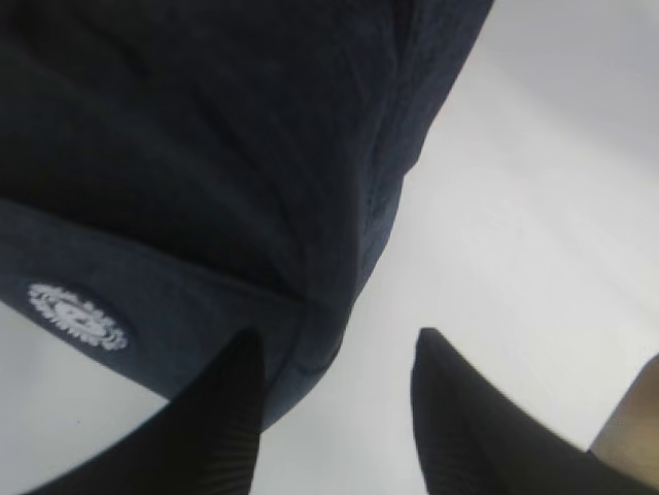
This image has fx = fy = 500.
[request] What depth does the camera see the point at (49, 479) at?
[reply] 0.202 metres
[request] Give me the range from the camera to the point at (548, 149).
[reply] 0.305 metres
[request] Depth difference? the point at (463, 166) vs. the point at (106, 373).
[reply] 0.071 metres
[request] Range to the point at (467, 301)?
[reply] 0.265 metres
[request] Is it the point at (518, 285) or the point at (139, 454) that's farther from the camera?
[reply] the point at (518, 285)
